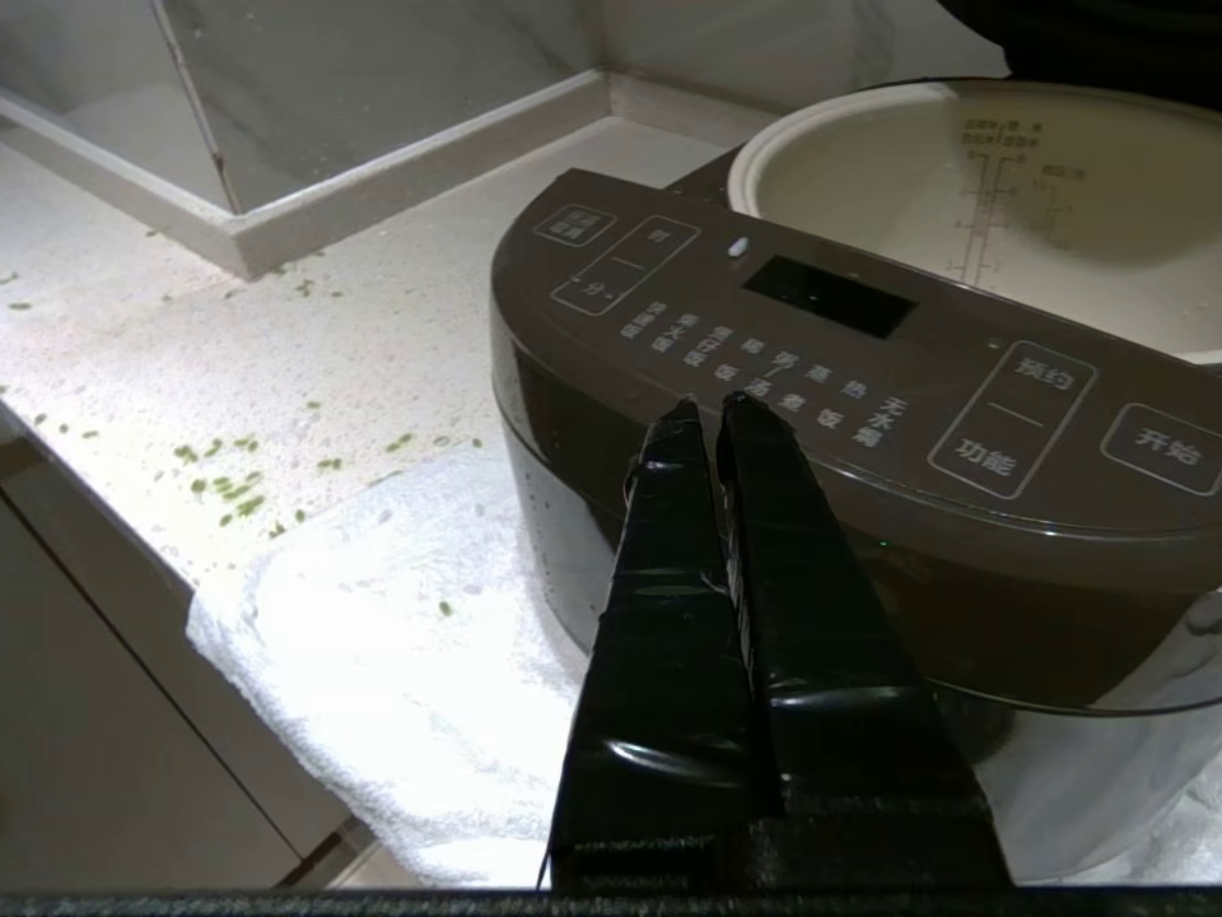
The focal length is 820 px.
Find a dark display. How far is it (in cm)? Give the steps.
Pixel: (826, 296)
Opposite edges: (758, 270), (901, 322)
Apparent size = sqrt((901 - 758)^2 + (322 - 270)^2) = 152 px
True size: about 4.0 cm
Distance = focal length * true size / apparent size = 820 * 4.0 / 152 = 21.6 cm
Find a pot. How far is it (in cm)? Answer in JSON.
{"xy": [1114, 217], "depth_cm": 39.1}
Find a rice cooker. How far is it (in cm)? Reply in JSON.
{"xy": [934, 510], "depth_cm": 15.9}
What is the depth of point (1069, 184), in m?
0.395
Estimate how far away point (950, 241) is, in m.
0.423
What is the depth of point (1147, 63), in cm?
36.0
